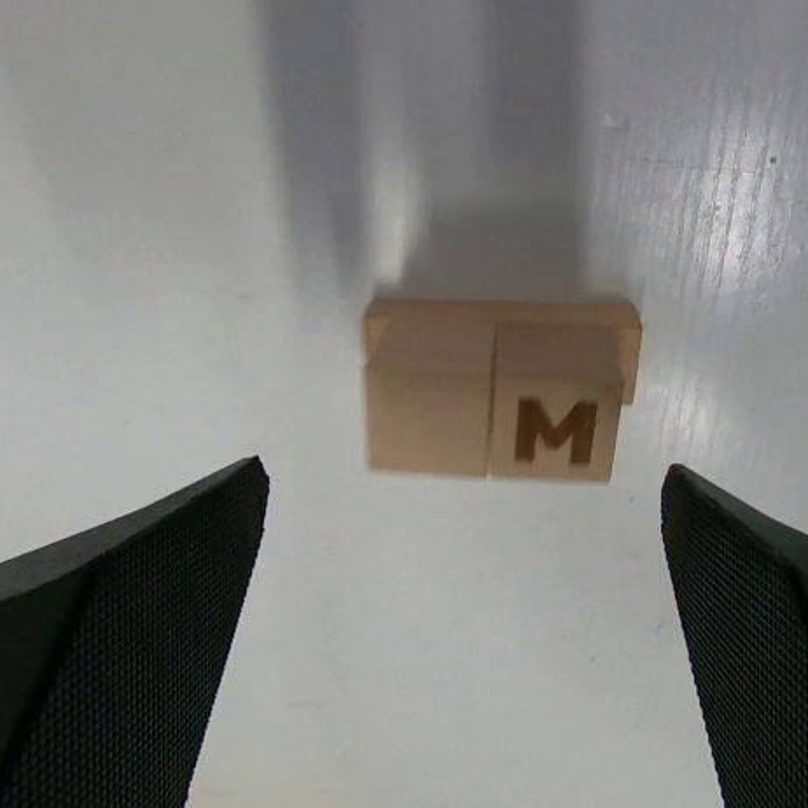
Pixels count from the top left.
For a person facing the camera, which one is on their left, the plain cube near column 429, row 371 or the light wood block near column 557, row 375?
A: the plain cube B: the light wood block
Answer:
B
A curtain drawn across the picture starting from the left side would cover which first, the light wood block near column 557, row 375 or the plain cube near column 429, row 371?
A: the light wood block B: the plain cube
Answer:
B
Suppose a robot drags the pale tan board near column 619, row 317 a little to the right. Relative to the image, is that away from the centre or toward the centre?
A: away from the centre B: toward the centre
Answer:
A
